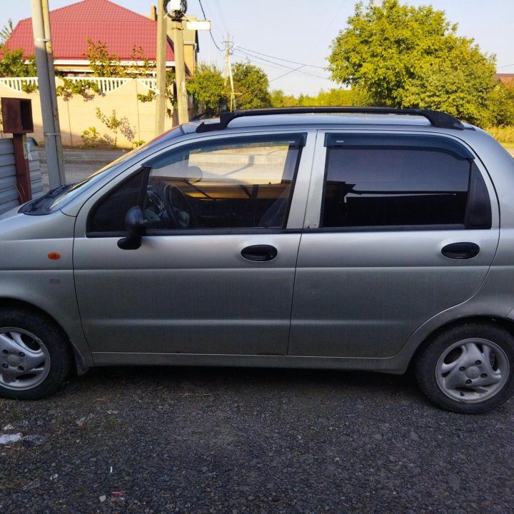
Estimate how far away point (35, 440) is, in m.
3.13
